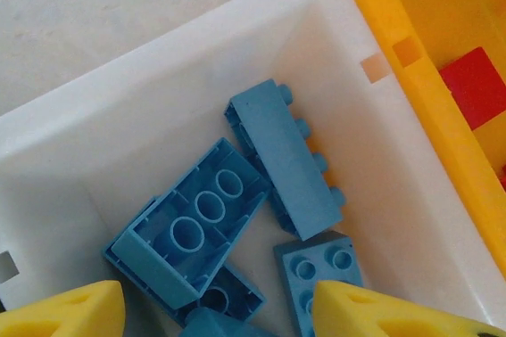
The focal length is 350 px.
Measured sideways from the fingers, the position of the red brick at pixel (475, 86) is 12 centimeters right.
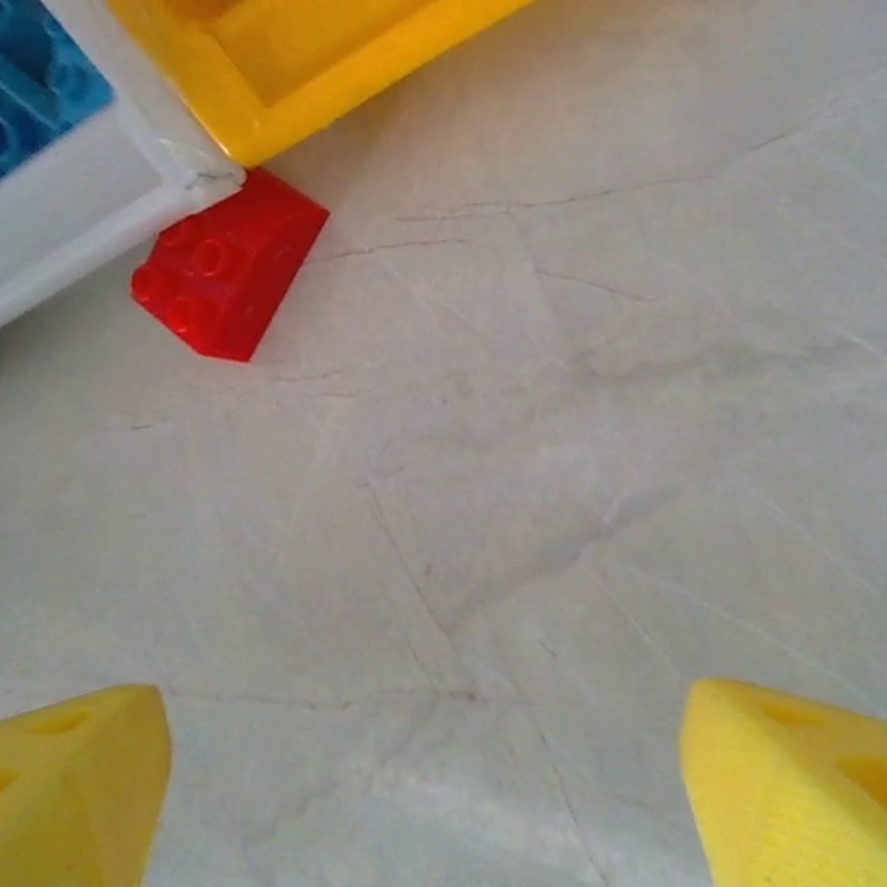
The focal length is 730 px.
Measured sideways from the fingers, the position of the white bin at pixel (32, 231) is 10 centimeters left.
